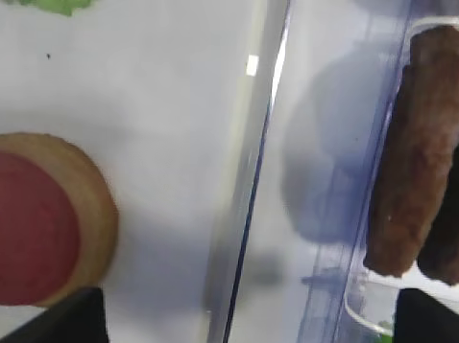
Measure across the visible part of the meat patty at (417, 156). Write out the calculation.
Physical size ~ 8.9 cm
Edges: (388, 274), (451, 27)
Size in pixels = sqrt((451 - 388)**2 + (274 - 27)**2) = 255 px
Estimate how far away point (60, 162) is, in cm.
24.3
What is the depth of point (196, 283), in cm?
26.4
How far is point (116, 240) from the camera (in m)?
0.266
